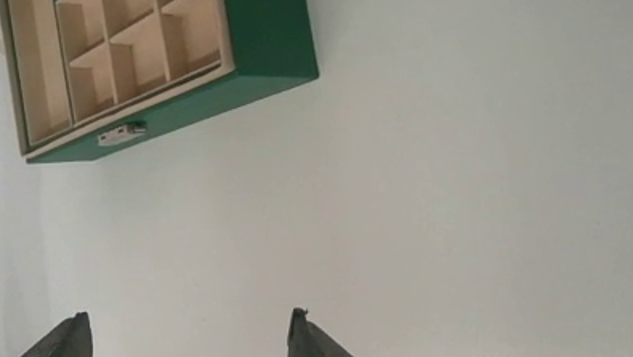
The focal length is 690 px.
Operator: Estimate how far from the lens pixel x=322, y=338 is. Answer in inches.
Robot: 5 inches
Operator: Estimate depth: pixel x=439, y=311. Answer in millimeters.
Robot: 337 millimeters
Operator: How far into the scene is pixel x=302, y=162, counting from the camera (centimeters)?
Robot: 39 centimeters
